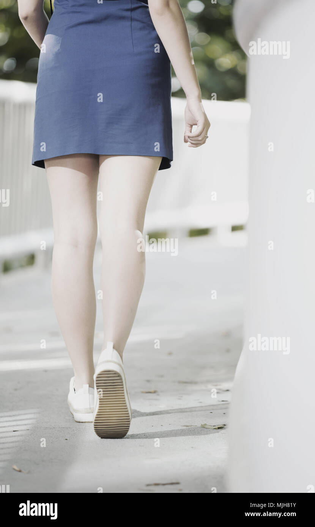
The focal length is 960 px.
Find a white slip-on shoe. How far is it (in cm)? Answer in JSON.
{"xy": [111, 397], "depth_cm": 229.4}
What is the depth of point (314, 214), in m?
1.960
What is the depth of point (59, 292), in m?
2.513
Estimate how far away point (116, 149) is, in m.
2.391
